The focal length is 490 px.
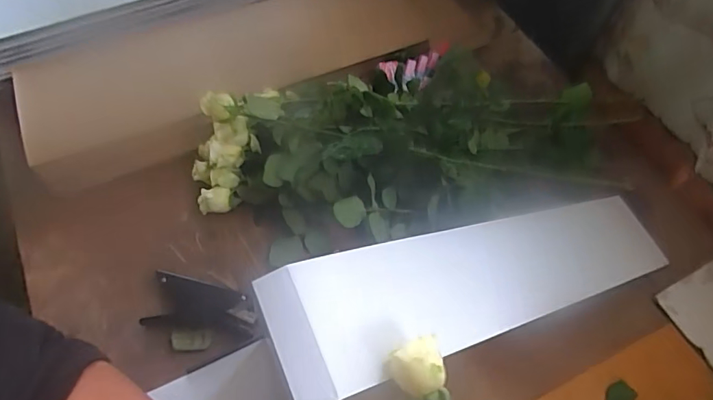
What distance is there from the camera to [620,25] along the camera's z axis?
78.5cm

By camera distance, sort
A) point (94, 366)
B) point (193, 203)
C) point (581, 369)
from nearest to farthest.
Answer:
point (94, 366) → point (581, 369) → point (193, 203)

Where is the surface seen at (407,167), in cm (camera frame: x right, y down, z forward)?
(7.4, -4.7, 70.1)

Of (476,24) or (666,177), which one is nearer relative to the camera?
(666,177)

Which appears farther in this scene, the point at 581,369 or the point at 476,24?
the point at 476,24

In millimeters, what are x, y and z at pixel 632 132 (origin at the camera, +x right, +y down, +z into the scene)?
(421, -103, 741)

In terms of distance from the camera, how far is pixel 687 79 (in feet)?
2.296

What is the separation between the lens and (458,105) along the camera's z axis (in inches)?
28.58

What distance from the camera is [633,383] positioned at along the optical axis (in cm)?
60.7

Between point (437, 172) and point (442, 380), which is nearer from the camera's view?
point (442, 380)

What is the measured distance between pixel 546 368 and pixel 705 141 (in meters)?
0.410

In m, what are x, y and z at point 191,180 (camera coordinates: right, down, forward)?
(-0.240, -0.028, 0.709)

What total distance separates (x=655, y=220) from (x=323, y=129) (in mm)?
513

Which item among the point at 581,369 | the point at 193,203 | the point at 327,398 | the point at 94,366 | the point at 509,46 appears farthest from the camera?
the point at 509,46

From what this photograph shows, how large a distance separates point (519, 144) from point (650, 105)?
0.715 feet

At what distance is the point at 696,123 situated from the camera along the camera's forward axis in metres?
0.711

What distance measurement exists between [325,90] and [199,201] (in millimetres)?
243

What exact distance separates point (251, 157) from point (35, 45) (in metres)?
0.404

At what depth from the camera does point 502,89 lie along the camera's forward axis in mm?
871

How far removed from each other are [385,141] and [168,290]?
1.166 feet

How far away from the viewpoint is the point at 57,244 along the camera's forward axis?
0.672 meters

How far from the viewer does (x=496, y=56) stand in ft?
2.994

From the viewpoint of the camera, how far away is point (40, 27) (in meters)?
0.750
